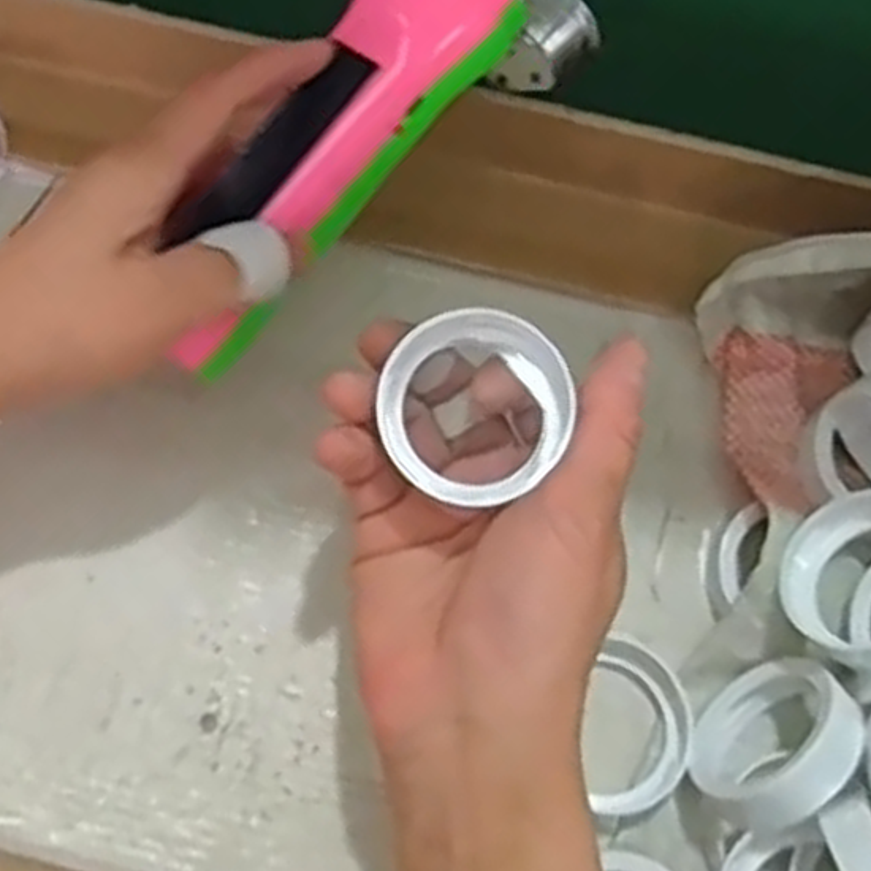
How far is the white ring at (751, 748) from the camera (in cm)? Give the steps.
Opposite edges: (720, 811), (844, 688)
Physical size ≈ 5.3 cm
Size in pixels = √((844 − 720)² + (811 − 688)²) = 175 px
Focal length ≈ 1200 px
Depth = focal length × physical size ÷ size in pixels = 1200 × 5.3 ÷ 175 = 36.3 cm
